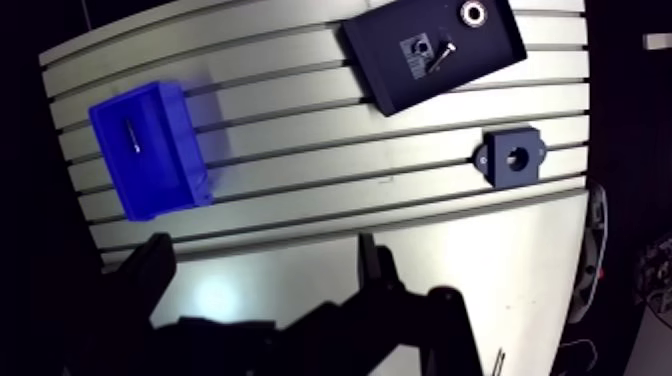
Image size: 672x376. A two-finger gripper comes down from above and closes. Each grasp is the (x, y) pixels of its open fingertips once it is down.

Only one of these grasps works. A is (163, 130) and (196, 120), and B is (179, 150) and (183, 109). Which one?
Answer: A

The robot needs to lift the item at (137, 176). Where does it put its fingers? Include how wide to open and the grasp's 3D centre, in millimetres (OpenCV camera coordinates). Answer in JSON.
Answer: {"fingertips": [[162, 133], [201, 127]], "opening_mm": 51, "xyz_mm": [-177, -80, 422]}

